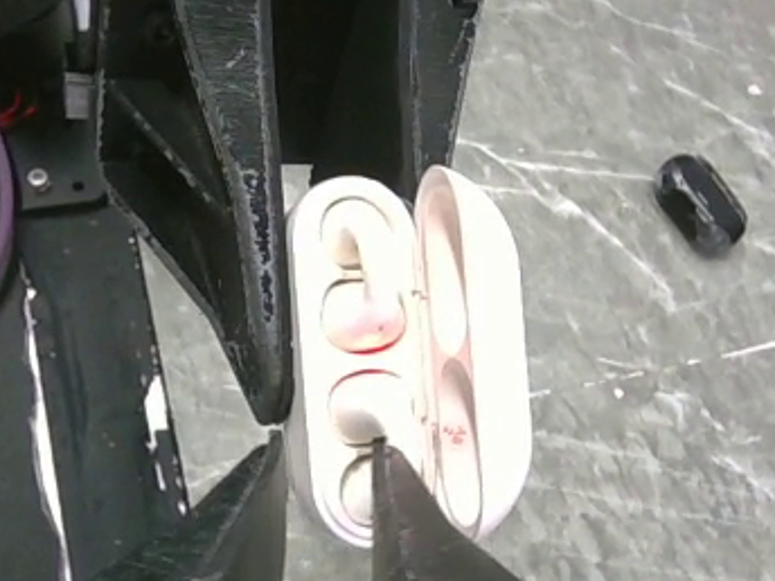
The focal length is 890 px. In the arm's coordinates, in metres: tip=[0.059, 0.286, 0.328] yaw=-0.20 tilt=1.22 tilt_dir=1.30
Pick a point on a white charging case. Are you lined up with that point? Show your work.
White charging case: pixel (458, 354)
Where the gripper would land if it went straight down: (319, 474)
Offset right in the picture: about 0.022 m
Offset up in the picture: about 0.019 m
Picture right, in the arm's axes = (cos(yaw), sin(yaw)) = (cos(-0.20), sin(-0.20)) = (0.980, -0.199)
Picture up, in the arm's axes = (-sin(yaw), cos(yaw)) = (0.199, 0.980)
Move = offset right * picture right + offset up * picture up = 0.022 * (0.980, -0.199) + 0.019 * (0.199, 0.980) = (0.025, 0.014) m
Goal = tip + move = (0.059, 0.286) + (0.025, 0.014) = (0.084, 0.300) m
Distance to move = sqrt(0.025^2 + 0.014^2) = 0.029 m
Lined up (within 0.02 m)? 0.029 >= 0.02, so no
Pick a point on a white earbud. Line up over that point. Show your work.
White earbud: pixel (363, 314)
Where the gripper would land if it went straight down: (319, 474)
Offset right in the picture: about 0.007 m
Offset up in the picture: about 0.028 m
Picture right, in the arm's axes = (cos(yaw), sin(yaw)) = (cos(-0.20), sin(-0.20)) = (0.980, -0.199)
Picture up, in the arm's axes = (-sin(yaw), cos(yaw)) = (0.199, 0.980)
Move = offset right * picture right + offset up * picture up = 0.007 * (0.980, -0.199) + 0.028 * (0.199, 0.980) = (0.012, 0.026) m
Goal = tip + move = (0.059, 0.286) + (0.012, 0.026) = (0.071, 0.312) m
Distance to move = sqrt(0.012^2 + 0.026^2) = 0.029 m
Lined up to begin with (within 0.02 m)? 0.029 >= 0.02, so no
